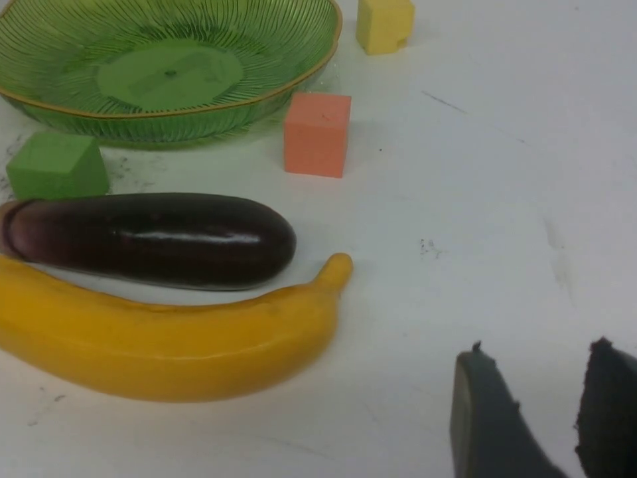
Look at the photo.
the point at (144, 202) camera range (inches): 10.9
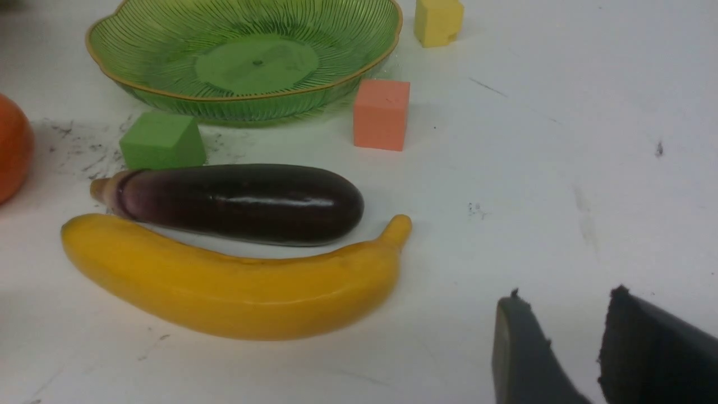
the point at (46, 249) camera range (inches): 11.4
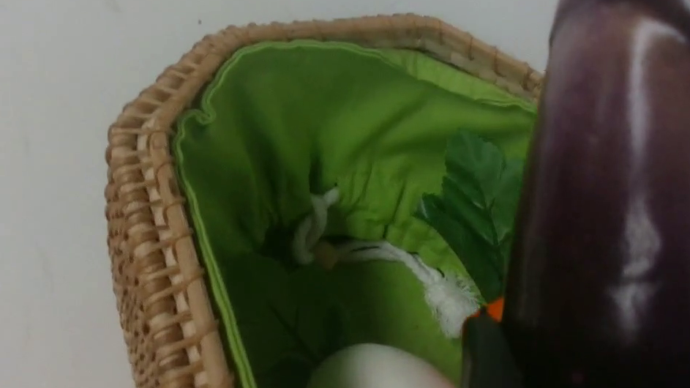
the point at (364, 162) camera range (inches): 11.7
